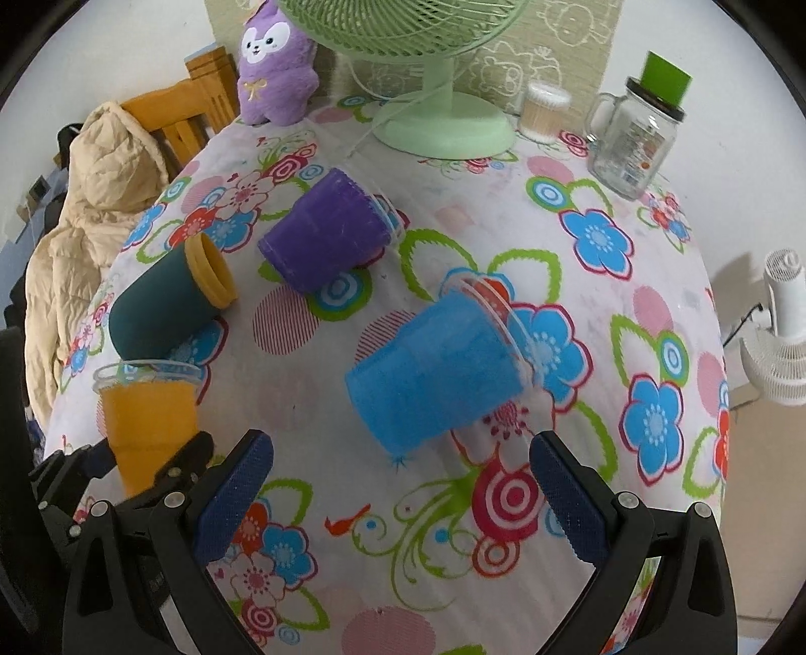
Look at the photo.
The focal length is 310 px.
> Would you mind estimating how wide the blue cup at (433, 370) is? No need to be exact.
Probably around 7 cm.
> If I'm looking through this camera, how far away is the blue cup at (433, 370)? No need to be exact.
About 13 cm from the camera.
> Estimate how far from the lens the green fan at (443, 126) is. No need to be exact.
That's 28 cm.
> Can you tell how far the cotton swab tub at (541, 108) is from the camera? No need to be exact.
Close to 26 cm.
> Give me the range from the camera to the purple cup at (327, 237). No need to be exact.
The camera is 17 cm from the purple cup at (327, 237).
